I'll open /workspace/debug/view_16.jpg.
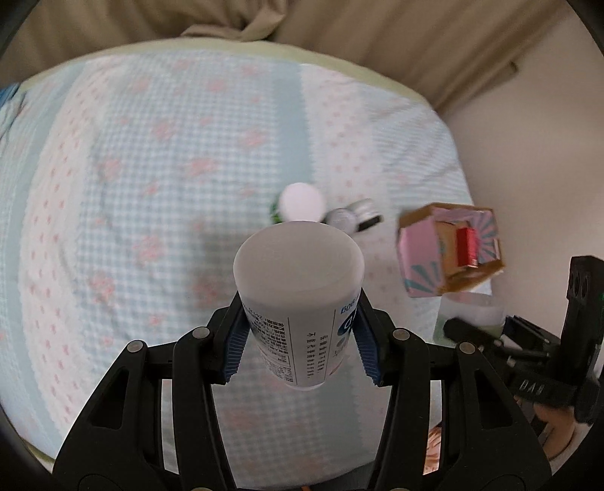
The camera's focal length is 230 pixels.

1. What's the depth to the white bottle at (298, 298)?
About 7.2cm.
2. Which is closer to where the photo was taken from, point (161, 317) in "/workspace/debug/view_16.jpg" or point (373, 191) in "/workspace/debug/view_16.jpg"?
Going with point (161, 317) in "/workspace/debug/view_16.jpg".
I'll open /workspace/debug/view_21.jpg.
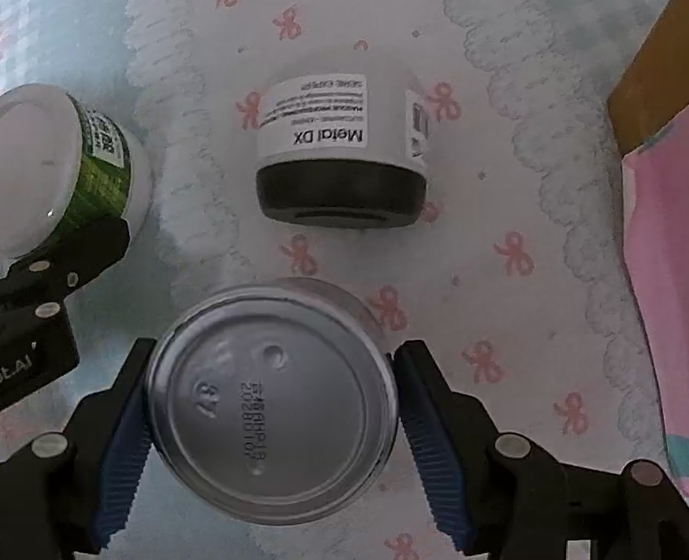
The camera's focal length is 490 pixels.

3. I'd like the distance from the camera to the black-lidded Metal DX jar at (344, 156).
12.9cm or so.
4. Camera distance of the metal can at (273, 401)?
I'd say 9.8cm.
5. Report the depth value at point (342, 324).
9.6cm from the camera.
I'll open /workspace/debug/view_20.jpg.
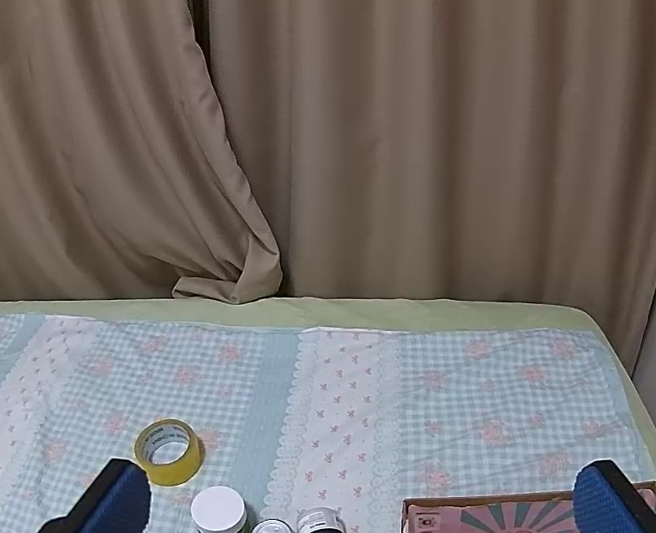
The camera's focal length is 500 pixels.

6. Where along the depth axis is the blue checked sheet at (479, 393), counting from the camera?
75.9cm from the camera.
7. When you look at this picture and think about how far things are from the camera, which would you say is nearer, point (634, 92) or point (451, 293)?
Point (634, 92) is the nearer one.
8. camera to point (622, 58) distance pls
It's roughly 75.1cm from the lens.
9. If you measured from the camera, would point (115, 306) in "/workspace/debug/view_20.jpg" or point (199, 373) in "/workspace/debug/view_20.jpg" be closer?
Point (199, 373) in "/workspace/debug/view_20.jpg" is in front.
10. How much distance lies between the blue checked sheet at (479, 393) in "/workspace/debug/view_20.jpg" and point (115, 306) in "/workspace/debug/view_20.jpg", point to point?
It's about 79.0cm.
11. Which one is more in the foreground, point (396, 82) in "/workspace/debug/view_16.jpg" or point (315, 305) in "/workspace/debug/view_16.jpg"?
Point (315, 305) in "/workspace/debug/view_16.jpg" is nearer the lens.
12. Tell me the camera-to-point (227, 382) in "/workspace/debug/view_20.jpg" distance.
It's 82.2cm away.
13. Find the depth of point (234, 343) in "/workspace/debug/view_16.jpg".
Around 7.6cm.
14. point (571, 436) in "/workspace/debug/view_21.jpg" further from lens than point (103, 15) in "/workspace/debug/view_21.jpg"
No.
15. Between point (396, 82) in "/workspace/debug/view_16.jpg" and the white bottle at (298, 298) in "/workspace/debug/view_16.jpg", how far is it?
roughly 89.6cm
